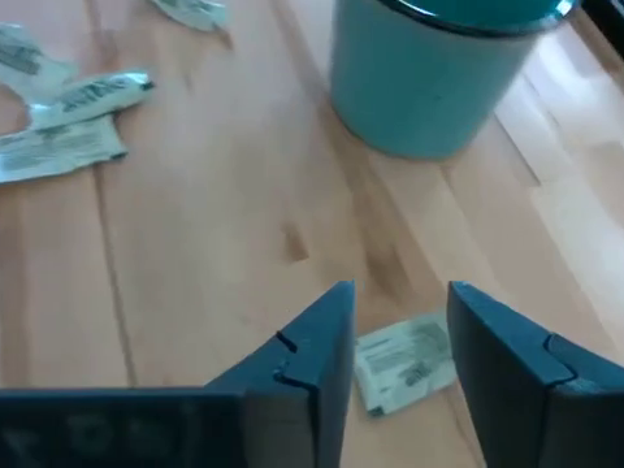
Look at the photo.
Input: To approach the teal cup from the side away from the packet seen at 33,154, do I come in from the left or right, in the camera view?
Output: Right.
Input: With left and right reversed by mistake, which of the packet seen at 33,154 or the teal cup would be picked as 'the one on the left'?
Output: The teal cup.
